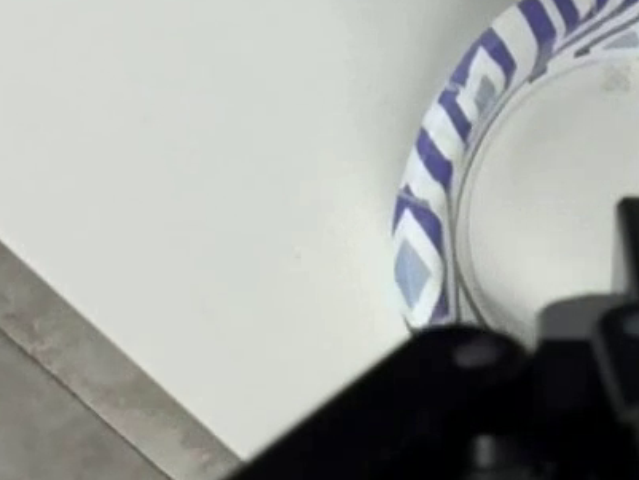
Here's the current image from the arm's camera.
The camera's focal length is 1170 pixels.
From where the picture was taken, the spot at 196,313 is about 335 mm away.
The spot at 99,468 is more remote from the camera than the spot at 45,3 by 937 mm.
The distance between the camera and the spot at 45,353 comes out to 1219 mm.
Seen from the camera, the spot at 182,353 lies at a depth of 337 mm.
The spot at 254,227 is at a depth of 333 mm.
